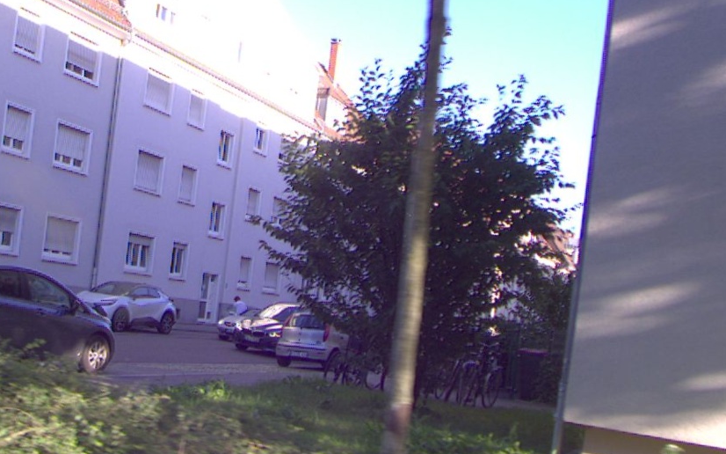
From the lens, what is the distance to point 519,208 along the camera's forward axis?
12.2 meters

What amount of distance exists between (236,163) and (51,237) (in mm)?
12004

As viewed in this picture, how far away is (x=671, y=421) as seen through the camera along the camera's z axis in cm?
893

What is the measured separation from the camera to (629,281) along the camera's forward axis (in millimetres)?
9241

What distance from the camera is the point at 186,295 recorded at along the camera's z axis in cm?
3605

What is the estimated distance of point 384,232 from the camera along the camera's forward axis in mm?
11930

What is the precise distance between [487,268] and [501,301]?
3.70ft

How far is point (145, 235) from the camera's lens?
33.3 meters

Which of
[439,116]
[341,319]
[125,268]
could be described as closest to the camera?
[439,116]

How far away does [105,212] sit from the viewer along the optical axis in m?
30.9

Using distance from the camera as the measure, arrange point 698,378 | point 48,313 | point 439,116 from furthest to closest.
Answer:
1. point 48,313
2. point 698,378
3. point 439,116

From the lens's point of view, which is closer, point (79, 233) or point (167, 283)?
point (79, 233)

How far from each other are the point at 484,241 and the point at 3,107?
64.5 feet

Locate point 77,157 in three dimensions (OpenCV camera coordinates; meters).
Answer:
(-10.08, -2.42, 29.87)

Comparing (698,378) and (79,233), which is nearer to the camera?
(698,378)

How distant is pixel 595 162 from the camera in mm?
9835

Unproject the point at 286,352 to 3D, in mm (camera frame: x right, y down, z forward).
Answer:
(-2022, 3125, 22260)

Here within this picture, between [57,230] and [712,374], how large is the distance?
24.6 meters

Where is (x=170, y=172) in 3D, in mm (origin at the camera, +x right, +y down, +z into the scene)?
(-7798, -2136, 34451)

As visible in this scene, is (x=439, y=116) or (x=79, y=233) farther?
(x=79, y=233)

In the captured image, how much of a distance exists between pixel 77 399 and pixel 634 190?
21.8 ft

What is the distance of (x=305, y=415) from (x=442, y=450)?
8.39 ft

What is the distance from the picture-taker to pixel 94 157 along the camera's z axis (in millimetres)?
30451
